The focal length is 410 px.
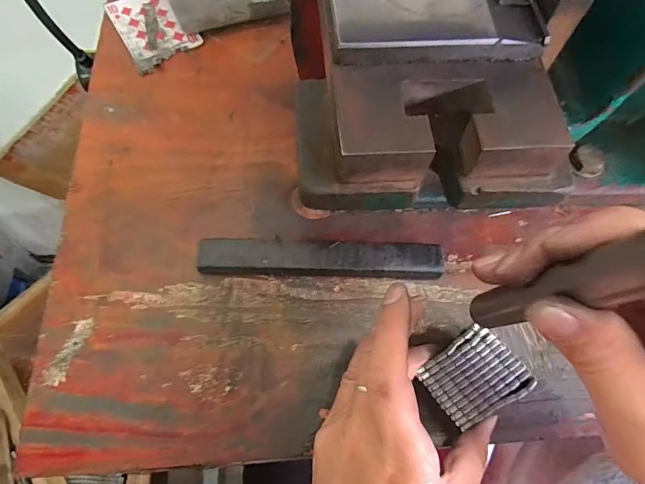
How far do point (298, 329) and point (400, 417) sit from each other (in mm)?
100

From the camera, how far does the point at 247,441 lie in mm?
210

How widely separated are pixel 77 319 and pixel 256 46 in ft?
0.826

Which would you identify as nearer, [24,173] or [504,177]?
[504,177]

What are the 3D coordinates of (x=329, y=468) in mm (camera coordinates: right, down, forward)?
(3, 103, 174)

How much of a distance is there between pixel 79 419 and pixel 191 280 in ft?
0.321

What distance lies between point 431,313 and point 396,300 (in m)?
0.089

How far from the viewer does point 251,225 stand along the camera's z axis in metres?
0.274

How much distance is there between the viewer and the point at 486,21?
20.1 centimetres

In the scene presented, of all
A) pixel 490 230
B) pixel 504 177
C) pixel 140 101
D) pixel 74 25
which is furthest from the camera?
pixel 74 25

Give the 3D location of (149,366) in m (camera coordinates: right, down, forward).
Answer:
(-0.101, 0.073, 0.227)

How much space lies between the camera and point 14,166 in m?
0.718

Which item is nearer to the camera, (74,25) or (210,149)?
(210,149)

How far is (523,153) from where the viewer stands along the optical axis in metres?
0.183

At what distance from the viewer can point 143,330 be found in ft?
0.782

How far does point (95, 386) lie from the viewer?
8.69 inches

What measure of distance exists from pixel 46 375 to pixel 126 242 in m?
0.090

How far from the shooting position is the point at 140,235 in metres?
0.266

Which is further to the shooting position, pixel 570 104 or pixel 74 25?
pixel 74 25

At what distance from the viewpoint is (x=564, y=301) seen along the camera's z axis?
4.99 inches

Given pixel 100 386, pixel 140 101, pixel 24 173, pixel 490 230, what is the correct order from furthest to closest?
pixel 24 173 → pixel 140 101 → pixel 490 230 → pixel 100 386

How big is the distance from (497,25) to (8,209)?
100.7cm

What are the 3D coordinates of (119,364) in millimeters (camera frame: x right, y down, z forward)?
(-118, 72, 227)
